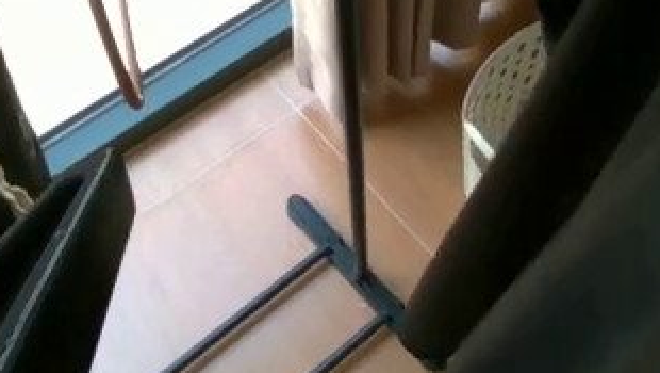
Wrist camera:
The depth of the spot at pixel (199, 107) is 1.43 m.
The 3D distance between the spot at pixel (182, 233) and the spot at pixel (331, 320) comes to 0.33 m.
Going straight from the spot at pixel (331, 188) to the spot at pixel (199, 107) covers 0.33 m.
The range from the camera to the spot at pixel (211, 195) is 1.34 m.
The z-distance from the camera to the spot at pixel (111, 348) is 1.21 m.
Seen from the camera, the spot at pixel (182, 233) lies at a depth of 1.30 m.
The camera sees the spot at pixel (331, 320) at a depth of 1.22 m.
